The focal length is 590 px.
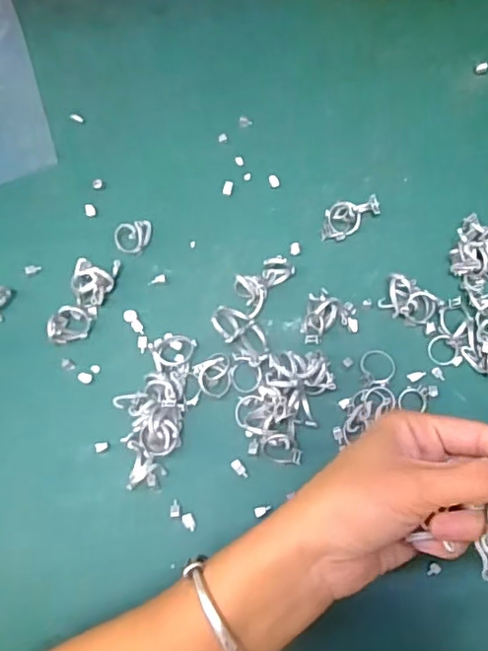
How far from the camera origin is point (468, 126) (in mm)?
439

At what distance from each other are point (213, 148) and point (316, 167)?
0.08 m

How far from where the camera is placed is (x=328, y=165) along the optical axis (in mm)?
441

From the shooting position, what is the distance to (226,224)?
17.11 inches

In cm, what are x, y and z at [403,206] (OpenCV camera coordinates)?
(11.7, -8.7, 42.1)

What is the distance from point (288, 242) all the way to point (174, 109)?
0.15 metres

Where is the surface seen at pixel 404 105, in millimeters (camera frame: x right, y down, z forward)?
(127, -173, 452)

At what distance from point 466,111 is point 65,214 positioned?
315 mm

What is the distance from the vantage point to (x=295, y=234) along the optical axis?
42.2cm

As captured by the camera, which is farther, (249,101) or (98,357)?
(249,101)

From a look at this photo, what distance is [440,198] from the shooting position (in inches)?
16.56

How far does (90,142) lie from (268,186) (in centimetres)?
14.6

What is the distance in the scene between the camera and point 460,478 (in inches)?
9.69

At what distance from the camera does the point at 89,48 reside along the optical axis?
508mm

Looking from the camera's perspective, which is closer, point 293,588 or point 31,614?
point 293,588

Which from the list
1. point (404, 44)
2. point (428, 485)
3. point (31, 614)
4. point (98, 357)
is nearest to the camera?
point (428, 485)

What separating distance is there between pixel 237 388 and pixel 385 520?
16.0 centimetres

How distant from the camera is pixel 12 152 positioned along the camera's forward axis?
0.48m

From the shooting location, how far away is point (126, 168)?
459 millimetres

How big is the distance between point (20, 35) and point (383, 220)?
13.63 inches

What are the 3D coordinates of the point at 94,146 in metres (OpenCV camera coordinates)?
(-0.113, -0.138, 0.470)

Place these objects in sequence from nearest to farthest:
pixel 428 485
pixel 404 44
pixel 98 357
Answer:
pixel 428 485
pixel 98 357
pixel 404 44

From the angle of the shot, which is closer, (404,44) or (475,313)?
(475,313)
